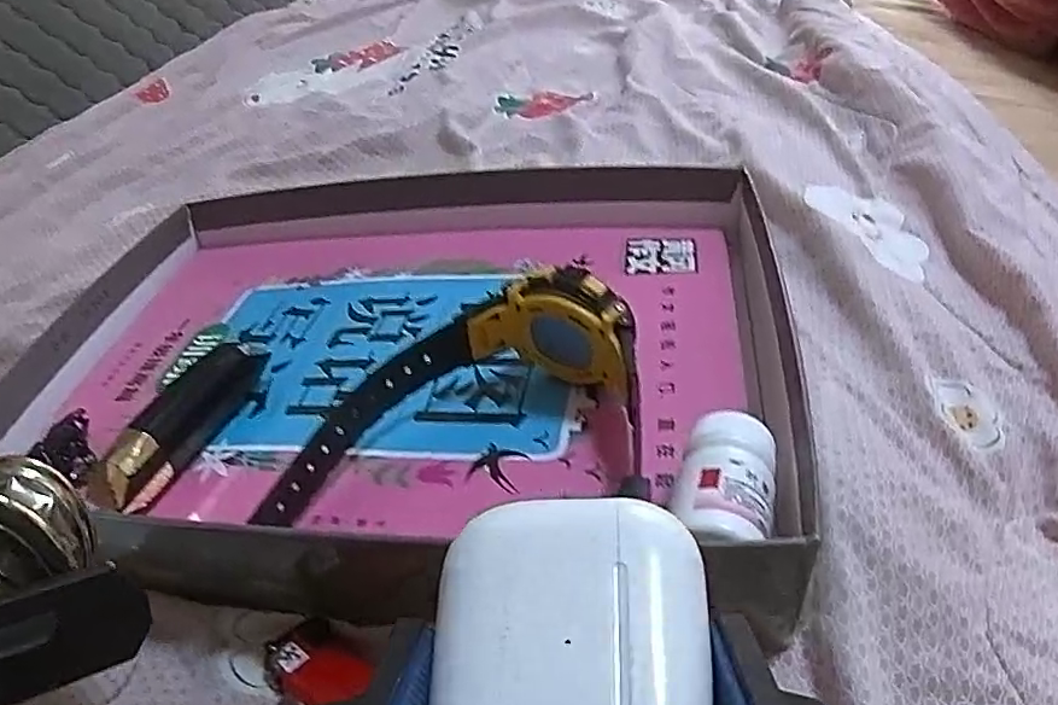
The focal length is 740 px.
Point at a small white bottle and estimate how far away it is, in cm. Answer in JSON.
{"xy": [724, 491], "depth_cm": 17.5}
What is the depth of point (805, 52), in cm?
58.3
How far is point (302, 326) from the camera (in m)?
0.300
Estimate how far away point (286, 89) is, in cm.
58.8
